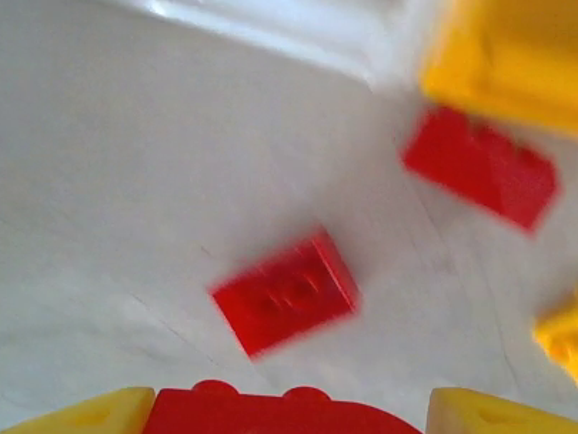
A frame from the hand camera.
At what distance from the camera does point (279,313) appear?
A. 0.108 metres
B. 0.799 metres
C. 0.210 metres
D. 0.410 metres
C
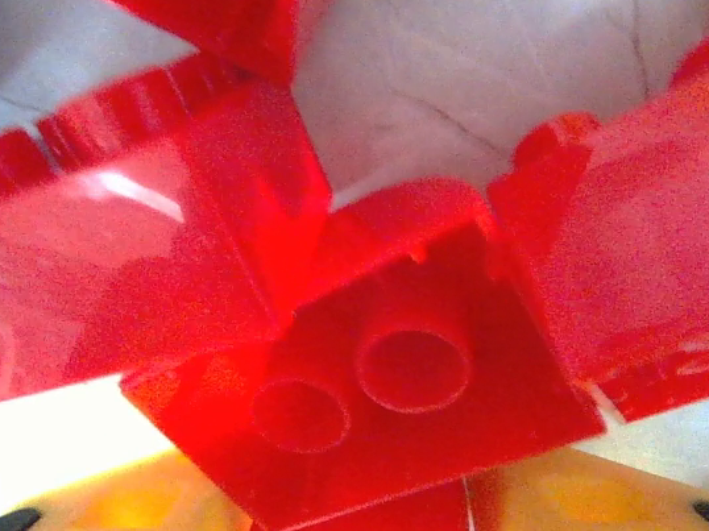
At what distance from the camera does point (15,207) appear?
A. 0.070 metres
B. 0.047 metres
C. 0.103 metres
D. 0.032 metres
B
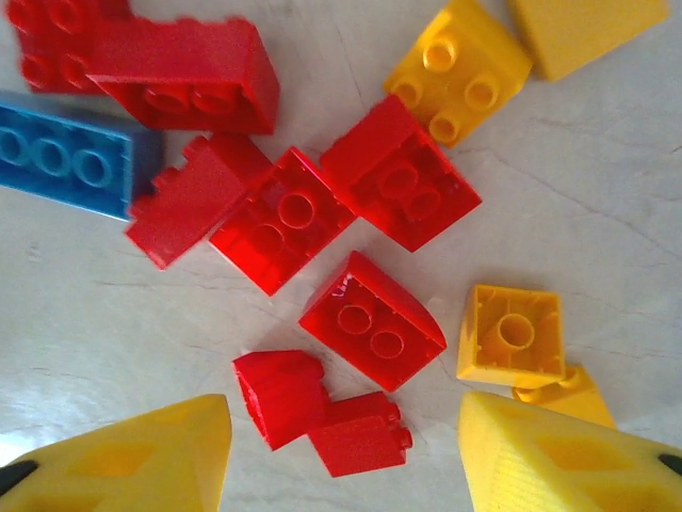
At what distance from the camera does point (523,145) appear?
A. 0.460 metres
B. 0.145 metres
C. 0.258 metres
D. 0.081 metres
B
